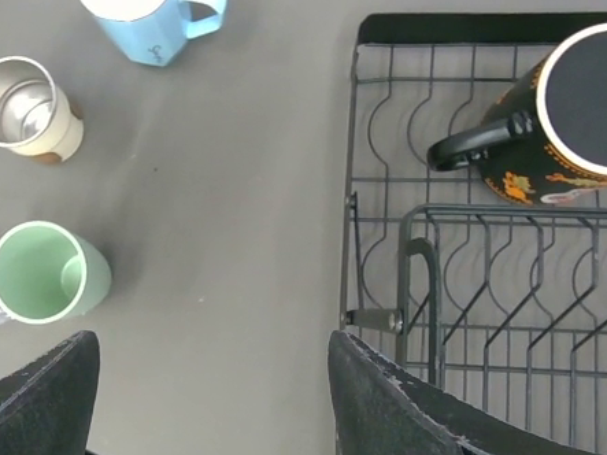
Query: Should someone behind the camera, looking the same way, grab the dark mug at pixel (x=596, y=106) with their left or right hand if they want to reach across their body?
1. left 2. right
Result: 1. left
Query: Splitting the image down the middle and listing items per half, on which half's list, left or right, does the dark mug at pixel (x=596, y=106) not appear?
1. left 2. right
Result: 1. left
